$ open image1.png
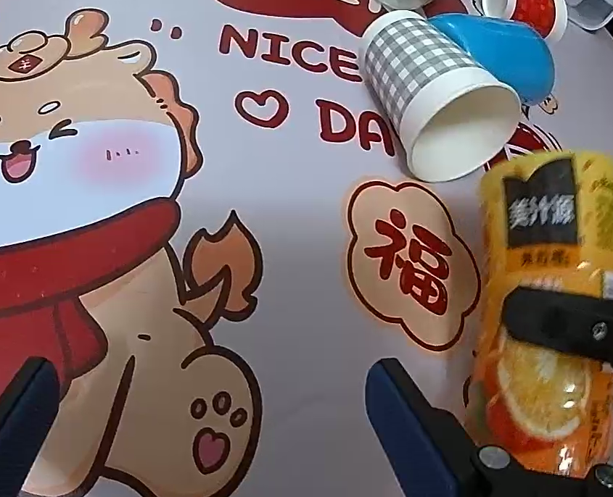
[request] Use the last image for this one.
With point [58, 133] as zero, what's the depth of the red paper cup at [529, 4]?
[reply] The red paper cup at [529, 4] sits 178 mm further back.
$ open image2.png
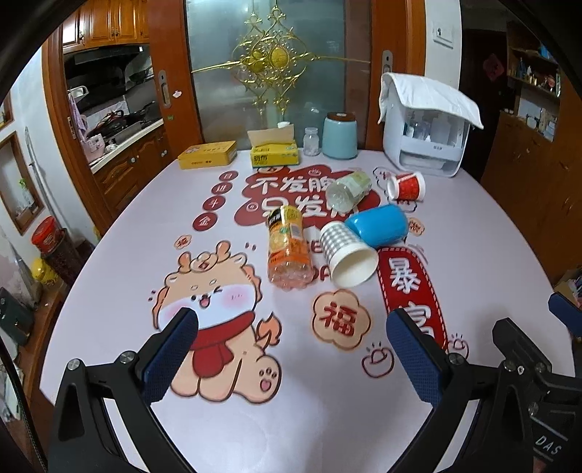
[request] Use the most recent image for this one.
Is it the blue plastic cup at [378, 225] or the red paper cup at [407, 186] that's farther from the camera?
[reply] The more distant is the red paper cup.
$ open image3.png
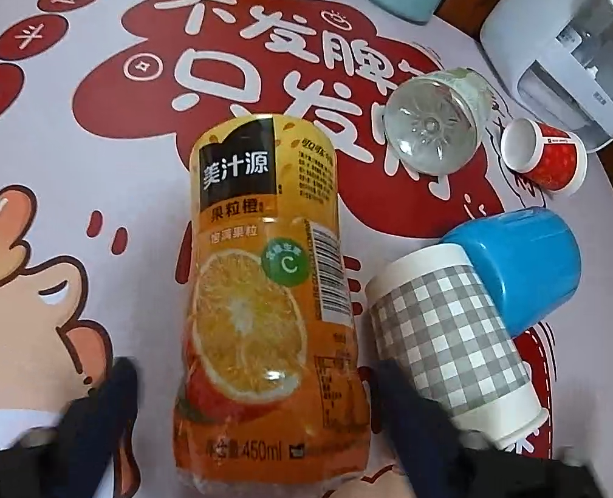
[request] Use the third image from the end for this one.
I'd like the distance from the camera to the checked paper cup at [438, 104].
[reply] Depth: 197 mm.
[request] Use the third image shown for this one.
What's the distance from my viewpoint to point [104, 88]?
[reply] It's 181 mm away.
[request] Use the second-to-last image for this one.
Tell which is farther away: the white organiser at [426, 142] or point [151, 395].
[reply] the white organiser at [426, 142]
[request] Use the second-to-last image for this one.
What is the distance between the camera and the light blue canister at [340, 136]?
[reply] Estimated at 584 mm.
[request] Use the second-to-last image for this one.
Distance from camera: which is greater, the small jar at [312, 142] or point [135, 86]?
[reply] Point [135, 86] is more distant.
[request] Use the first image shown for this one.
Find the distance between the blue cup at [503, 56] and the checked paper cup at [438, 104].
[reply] Estimated: 112 mm.
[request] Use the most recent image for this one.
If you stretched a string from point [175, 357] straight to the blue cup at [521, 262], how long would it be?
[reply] Approximately 170 mm.
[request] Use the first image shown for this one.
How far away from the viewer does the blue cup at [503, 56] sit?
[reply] Estimated at 258 mm.
